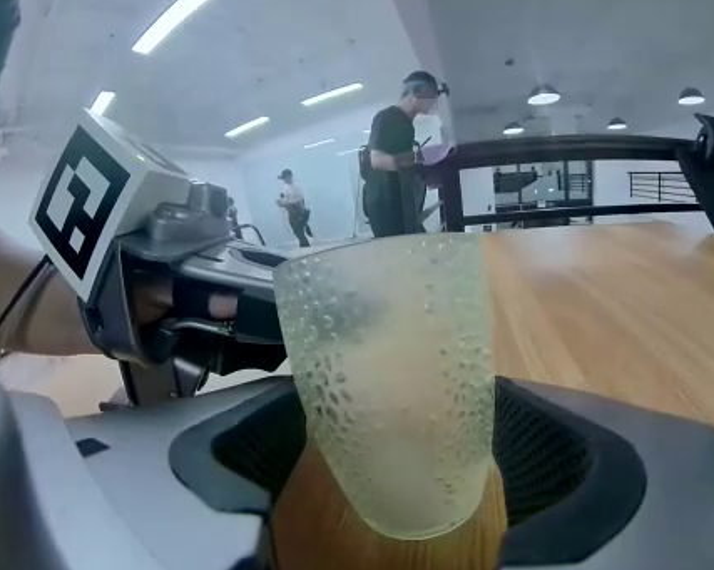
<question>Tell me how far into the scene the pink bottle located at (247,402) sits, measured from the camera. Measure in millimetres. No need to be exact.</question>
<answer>I can't find the pink bottle in this picture.</answer>
